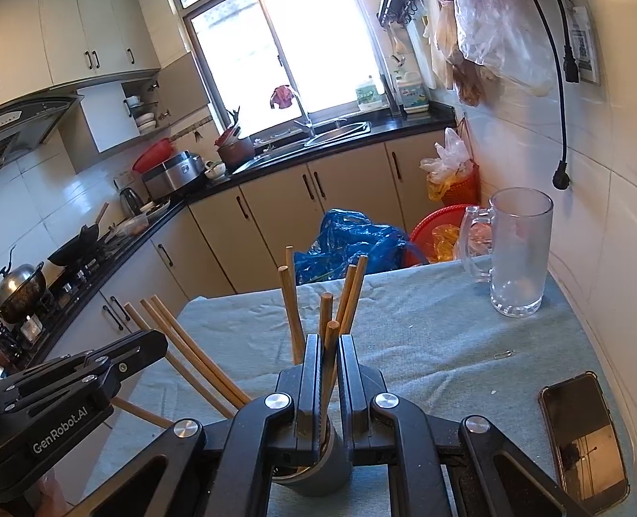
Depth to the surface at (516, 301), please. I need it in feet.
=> It's roughly 1.0 ft from the lens.
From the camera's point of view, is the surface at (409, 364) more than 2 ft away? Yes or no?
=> No.
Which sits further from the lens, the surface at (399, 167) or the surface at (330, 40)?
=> Looks like the surface at (330, 40).
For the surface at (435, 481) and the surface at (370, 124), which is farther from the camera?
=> The more distant is the surface at (370, 124).
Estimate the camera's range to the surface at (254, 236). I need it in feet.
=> The depth is 5.1 ft.
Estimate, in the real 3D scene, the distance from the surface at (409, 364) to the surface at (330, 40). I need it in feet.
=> Roughly 6.1 ft in a straight line.
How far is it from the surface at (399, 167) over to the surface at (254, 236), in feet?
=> 2.7 ft or so.
